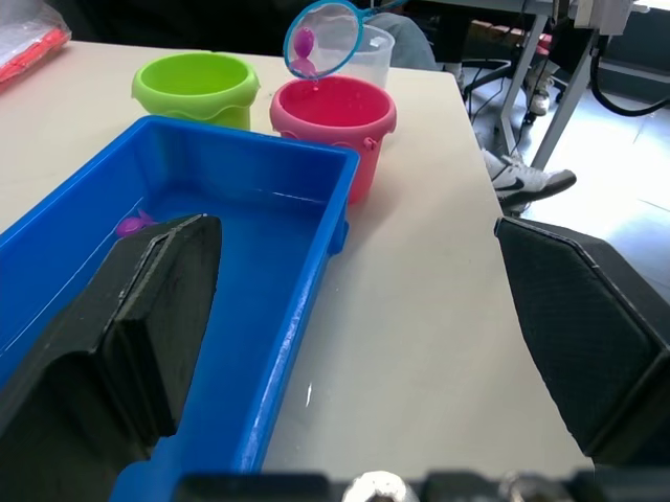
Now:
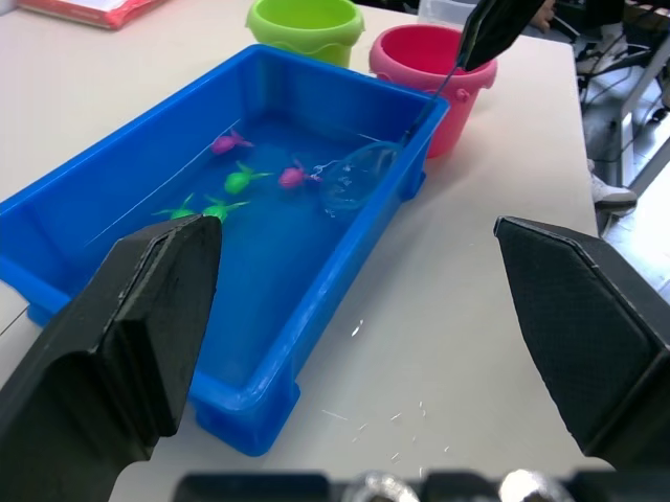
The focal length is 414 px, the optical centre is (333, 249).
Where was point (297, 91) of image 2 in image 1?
[201, 159]
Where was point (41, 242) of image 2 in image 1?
out of view
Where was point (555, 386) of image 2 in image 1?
on the gripper
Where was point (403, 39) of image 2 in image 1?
[302, 95]
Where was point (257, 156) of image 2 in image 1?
hidden
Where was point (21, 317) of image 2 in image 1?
out of view
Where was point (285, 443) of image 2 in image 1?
out of view
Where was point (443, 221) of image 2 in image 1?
[374, 267]
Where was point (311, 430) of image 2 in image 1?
out of view
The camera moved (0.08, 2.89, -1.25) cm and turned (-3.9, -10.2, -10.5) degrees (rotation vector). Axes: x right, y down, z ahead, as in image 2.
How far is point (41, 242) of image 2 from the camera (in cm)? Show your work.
Same point in image 1: out of view, so can't triangulate
Depth ≈ 25.1 cm
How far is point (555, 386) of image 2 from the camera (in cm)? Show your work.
Same point in image 1: it moves with the camera, so can't triangulate
Depth ≈ 7.7 cm
